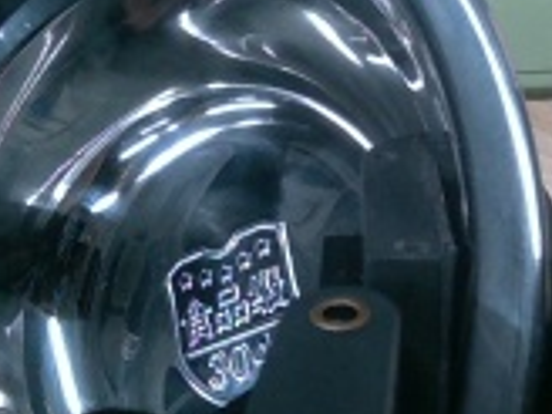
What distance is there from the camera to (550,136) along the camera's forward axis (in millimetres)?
184

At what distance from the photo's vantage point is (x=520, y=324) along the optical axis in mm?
75

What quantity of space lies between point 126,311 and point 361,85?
8.1 cm

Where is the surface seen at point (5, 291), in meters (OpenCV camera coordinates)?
(-0.066, 0.020, 0.193)

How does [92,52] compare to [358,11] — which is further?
[92,52]

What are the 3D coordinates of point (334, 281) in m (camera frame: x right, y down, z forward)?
(0.007, 0.009, 0.086)

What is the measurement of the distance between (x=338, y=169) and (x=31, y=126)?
79 mm

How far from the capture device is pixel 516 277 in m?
0.076

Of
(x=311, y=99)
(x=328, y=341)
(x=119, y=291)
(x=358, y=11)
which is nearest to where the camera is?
(x=328, y=341)

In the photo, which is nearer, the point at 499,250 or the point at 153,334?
the point at 499,250

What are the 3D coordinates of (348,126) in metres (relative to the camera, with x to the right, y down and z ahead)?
(0.016, -0.018, 0.160)

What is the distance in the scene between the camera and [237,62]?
0.565ft

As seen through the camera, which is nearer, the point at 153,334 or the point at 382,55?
the point at 382,55

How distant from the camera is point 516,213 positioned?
0.256ft

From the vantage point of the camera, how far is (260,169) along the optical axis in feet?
0.574

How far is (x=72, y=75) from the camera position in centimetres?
18.5

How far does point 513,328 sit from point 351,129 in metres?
0.089

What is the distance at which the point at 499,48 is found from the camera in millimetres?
84

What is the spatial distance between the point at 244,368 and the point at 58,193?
0.068m

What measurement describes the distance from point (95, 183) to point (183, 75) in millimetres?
36

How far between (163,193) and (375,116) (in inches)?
2.46

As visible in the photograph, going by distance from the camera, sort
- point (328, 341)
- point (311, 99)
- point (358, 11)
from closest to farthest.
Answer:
point (328, 341), point (358, 11), point (311, 99)

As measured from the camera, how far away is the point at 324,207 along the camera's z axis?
0.165 metres
